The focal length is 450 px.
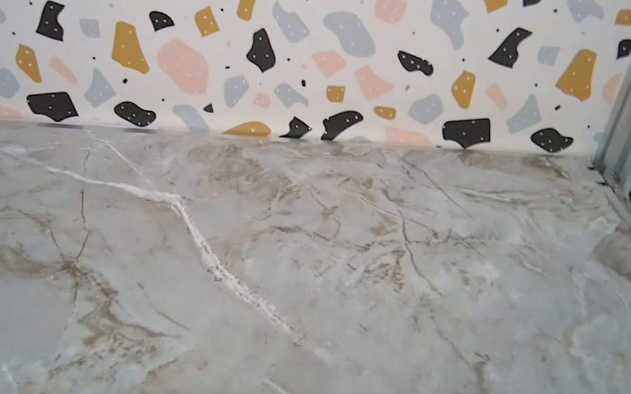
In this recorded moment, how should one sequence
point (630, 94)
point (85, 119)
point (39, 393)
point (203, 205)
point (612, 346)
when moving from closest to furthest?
1. point (39, 393)
2. point (612, 346)
3. point (203, 205)
4. point (630, 94)
5. point (85, 119)

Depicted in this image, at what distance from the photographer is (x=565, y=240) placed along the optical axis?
373 millimetres

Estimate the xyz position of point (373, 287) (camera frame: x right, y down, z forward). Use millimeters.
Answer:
(44, 63, 329)

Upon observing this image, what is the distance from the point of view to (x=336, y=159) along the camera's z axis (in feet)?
1.542

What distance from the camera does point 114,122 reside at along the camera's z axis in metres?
0.560

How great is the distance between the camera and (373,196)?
419 mm

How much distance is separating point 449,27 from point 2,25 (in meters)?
0.489

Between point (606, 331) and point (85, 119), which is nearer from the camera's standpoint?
point (606, 331)

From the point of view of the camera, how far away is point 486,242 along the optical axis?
370mm

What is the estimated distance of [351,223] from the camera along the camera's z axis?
0.388 meters

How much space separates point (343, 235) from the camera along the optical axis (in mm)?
375

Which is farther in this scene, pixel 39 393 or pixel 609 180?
pixel 609 180

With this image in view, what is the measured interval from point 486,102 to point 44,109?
527 millimetres

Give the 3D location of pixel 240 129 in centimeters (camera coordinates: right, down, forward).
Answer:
(-8.9, -7.7, 54.8)

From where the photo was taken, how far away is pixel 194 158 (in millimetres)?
470

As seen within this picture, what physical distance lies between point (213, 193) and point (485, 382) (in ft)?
0.893

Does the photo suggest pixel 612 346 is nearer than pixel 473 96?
Yes

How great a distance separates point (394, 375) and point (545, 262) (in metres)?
0.166

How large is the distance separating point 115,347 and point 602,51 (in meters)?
0.516

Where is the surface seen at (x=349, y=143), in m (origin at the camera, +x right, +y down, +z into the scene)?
(0.040, -0.057, 0.505)

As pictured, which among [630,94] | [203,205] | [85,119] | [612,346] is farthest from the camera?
[85,119]

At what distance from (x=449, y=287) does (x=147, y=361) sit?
211 mm

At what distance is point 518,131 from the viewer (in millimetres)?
510
